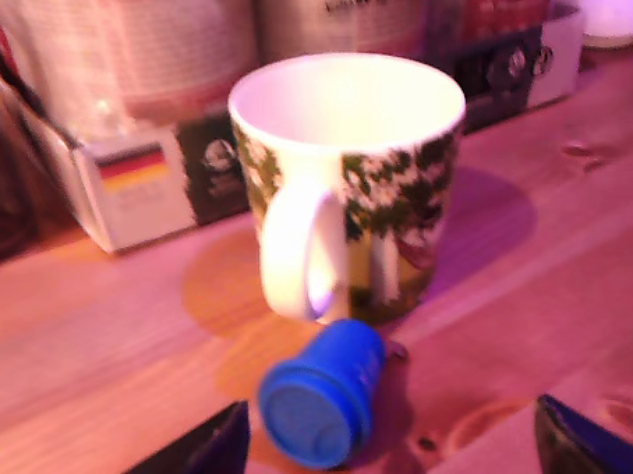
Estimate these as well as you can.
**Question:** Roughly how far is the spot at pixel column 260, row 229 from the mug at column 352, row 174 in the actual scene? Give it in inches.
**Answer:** The distance separating the spot at pixel column 260, row 229 and the mug at column 352, row 174 is roughly 2.2 inches.

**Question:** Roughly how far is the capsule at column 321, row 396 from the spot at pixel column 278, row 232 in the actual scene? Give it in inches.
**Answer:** The distance separating the capsule at column 321, row 396 and the spot at pixel column 278, row 232 is roughly 1.9 inches.

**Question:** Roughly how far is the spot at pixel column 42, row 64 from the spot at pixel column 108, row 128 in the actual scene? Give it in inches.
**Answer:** The distance separating the spot at pixel column 42, row 64 and the spot at pixel column 108, row 128 is roughly 1.4 inches.

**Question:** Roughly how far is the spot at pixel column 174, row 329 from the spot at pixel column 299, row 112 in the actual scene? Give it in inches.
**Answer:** The distance separating the spot at pixel column 174, row 329 and the spot at pixel column 299, row 112 is roughly 3.9 inches.

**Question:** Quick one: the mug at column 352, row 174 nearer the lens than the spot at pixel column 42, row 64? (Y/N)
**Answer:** Y

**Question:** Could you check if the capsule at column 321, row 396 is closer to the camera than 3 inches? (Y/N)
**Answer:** N

